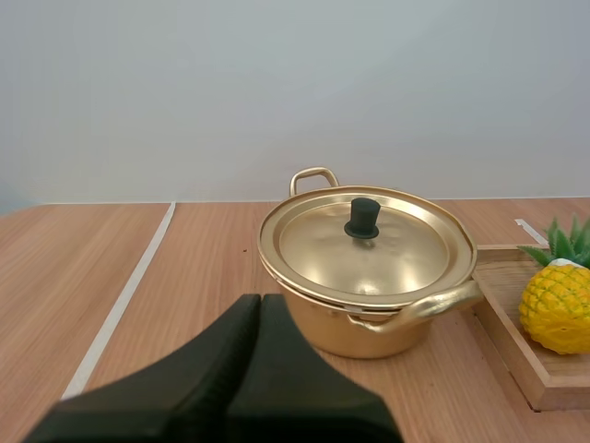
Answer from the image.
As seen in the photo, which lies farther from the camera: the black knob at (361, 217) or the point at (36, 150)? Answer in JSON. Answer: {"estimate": "point at (36, 150)"}
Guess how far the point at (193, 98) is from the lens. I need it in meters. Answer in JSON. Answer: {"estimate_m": 0.43}
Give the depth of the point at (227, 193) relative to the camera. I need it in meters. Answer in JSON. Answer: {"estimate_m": 0.49}
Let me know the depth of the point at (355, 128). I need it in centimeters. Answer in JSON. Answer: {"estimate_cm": 45}
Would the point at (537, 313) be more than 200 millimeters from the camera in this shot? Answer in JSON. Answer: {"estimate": true}
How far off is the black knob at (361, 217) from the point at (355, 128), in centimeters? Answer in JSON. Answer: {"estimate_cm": 21}
